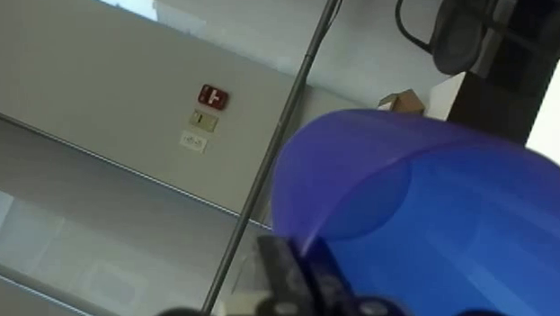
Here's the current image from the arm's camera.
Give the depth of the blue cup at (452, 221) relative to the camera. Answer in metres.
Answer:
0.21
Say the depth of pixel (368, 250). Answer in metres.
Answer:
0.23
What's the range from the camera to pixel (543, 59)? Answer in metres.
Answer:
2.68
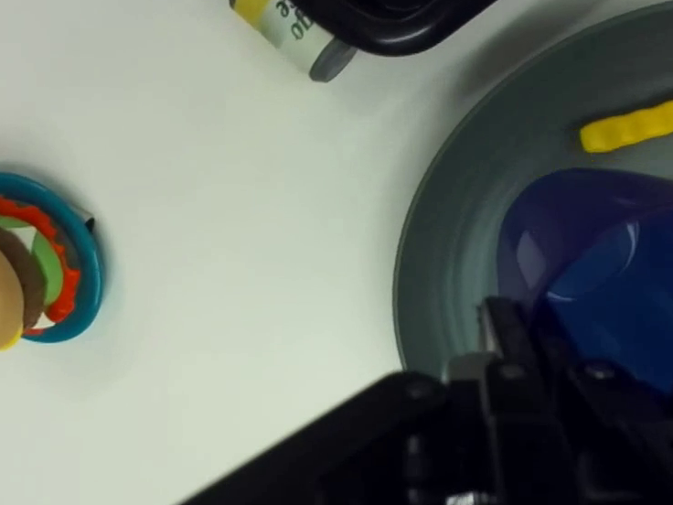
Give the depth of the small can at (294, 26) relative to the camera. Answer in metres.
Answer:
0.28
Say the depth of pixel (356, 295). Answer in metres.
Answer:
0.34
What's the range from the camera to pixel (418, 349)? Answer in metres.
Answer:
0.30
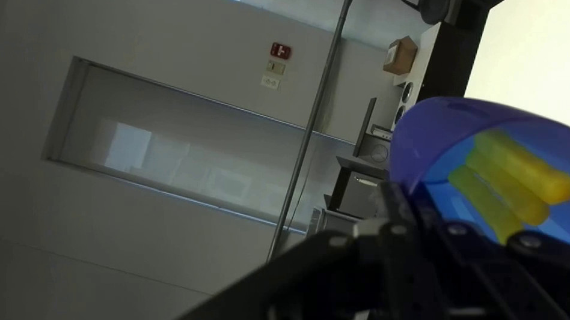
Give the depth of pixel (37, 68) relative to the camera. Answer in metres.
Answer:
2.83
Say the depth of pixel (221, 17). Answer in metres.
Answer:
2.80
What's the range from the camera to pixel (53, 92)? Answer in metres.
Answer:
2.83
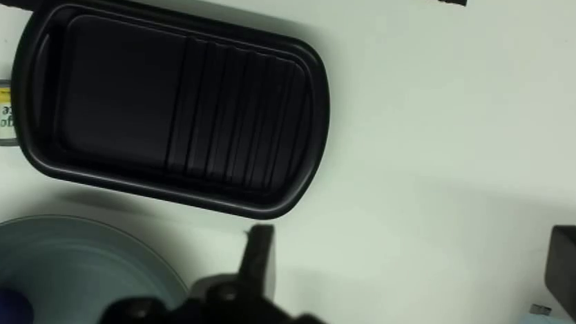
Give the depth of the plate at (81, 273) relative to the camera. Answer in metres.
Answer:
0.47
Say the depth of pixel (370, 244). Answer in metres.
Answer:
0.46
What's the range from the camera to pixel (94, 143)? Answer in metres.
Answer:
0.45
